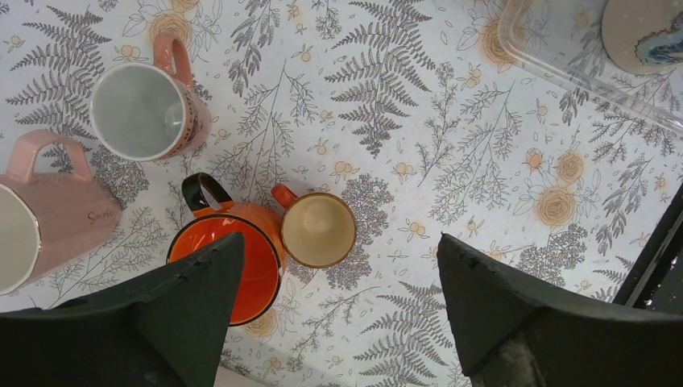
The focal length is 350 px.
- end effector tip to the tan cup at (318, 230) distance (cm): 14.6
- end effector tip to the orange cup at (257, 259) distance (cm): 15.3
